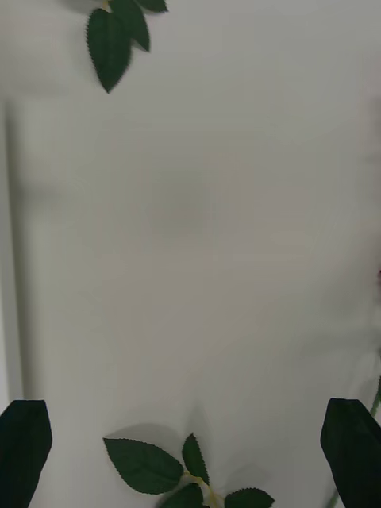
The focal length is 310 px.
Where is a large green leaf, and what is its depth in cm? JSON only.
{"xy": [144, 468], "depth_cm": 27.1}
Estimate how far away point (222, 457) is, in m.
0.298
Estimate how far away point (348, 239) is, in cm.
35.3
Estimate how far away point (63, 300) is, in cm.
27.8
